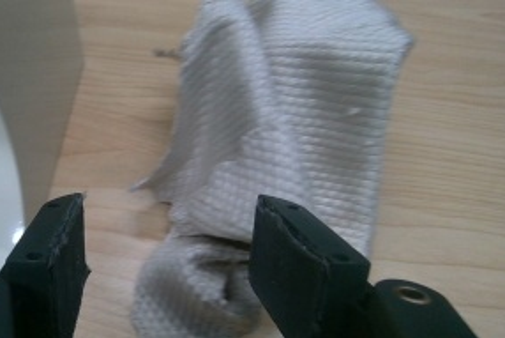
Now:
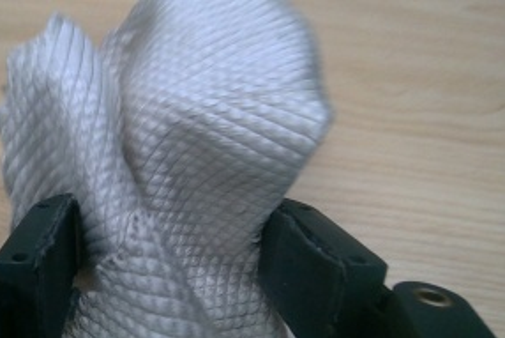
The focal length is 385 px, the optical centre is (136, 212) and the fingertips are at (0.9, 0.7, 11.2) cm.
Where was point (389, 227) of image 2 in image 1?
[418, 157]
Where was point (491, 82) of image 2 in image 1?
[500, 65]
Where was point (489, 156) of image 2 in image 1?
[497, 114]
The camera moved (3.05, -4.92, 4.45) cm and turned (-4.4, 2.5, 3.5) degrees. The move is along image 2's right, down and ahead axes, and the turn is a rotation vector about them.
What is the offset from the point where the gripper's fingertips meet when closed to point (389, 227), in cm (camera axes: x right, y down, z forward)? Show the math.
Match in image 1: (418, 157)
Lens distortion: small
Without the rotation = (418, 157) rotated by (4.4, -2.5, -3.5) degrees = (392, 112)
Disparity in y = 112 - 227 = -115 px
Pixels from centre = 112 - 212 = -100 px
Depth = (focal length × move down - pixels from centre × move ahead) / disparity = (385 × (-4.92) - (-100) × 4.45) / (-115) = (-1894.2 - (-445)) / (-115) = -1449.2 / (-115) = 12.6 cm
Right of the camera = (x - centre x) × depth / focal length = (389 - 136) × 12.6 / 385 = 8.3 cm
Down from the camera = (y - centre y) × depth / focal length = (227 - 212) × 12.6 / 385 = 0.5 cm
Offset = (right, down, depth) - fingertips = (8.3, 0.5, 12.6) - (0.9, 0.7, 11.2) = (7.4, -0.2, 1.4) cm
If I closed now, would that point be between the fingertips? no
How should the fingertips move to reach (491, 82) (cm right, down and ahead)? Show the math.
Match in image 1: (500, 65)
Lens distortion: small
Without the rotation = (500, 65) rotated by (4.4, -2.5, -3.5) degrees = (471, 15)
Disparity in y = 15 - 82 = -67 px
Pixels from centre = 15 - 212 = -197 px
Depth = (focal length × move down - pixels from centre × move ahead) / disparity = (385 × (-4.92) - (-197) × 4.45) / (-67) = (-1894.2 - (-876.65)) / (-67) = -1017.55 / (-67) = 15.2 cm
Right of the camera = (x - centre x) × depth / focal length = (491 - 136) × 15.2 / 385 = 14.0 cm
Down from the camera = (y - centre y) × depth / focal length = (82 - 212) × 15.2 / 385 = -5.1 cm
Offset = (right, down, depth) - fingertips = (14.0, -5.1, 15.2) - (0.9, 0.7, 11.2) = (13.1, -5.8, 4.0) cm
If I closed now, would that point be between the fingertips? no
